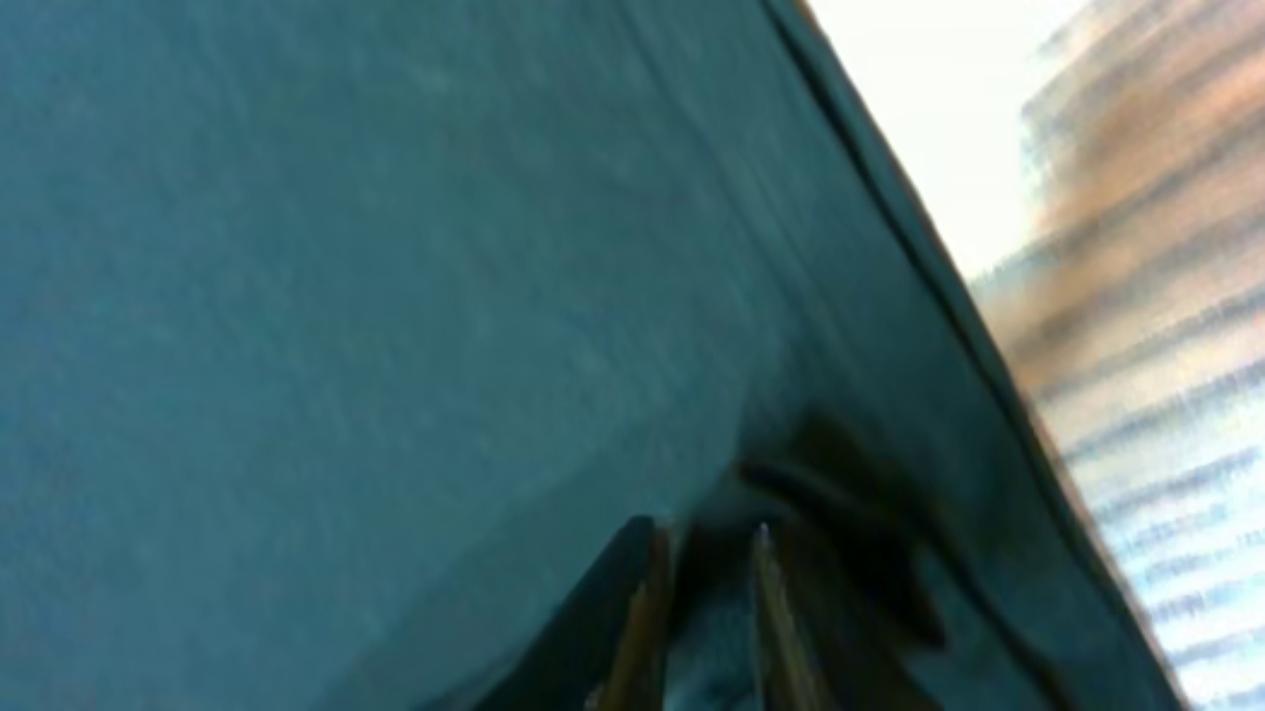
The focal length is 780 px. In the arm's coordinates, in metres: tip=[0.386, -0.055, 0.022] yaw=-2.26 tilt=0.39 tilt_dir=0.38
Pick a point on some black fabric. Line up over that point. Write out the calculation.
Black fabric: pixel (437, 232)
Where the gripper would land: (771, 455)
Gap right in the picture ≈ -0.061 m
Gap up in the picture ≈ 0.031 m
Picture right, in the arm's axes = (cos(yaw), sin(yaw)) = (cos(-2.26), sin(-2.26)) = (-0.636, -0.772)
Picture up, in the arm's axes = (-sin(yaw), cos(yaw)) = (0.772, -0.636)
Move = gap right × picture right + gap up × picture up = -0.061 × (-0.636, -0.772) + 0.031 × (0.772, -0.636) = (0.063, 0.027) m
Goal = tip + move = (0.386, -0.055) + (0.063, 0.027) = (0.449, -0.028) m
Length of the move = √(0.063² + 0.027²) = 0.069 m
Lined up before moving (within 0.02 m)? 0.069 ≥ 0.02, so no
